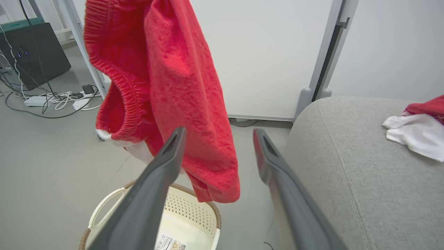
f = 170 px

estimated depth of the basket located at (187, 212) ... 0.499 metres
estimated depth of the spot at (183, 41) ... 0.122 metres
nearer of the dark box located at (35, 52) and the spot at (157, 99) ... The spot at (157, 99)
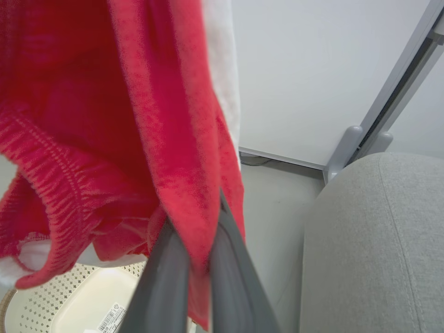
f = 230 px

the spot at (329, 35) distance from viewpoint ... 0.518 metres
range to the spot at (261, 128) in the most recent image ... 0.717 metres
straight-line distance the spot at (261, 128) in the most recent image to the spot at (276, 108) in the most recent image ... 0.082 metres
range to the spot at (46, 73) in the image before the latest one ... 1.447 metres
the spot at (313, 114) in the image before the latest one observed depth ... 0.423 metres
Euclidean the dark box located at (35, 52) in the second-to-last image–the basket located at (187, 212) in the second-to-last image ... 1.777 metres
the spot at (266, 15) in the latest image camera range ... 0.516 metres
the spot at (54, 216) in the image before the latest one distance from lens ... 0.542 metres
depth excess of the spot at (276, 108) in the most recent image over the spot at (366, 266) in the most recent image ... 0.381 metres
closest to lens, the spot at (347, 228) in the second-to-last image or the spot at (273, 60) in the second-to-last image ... The spot at (347, 228) in the second-to-last image
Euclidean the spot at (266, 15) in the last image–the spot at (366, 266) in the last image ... 0.528 metres
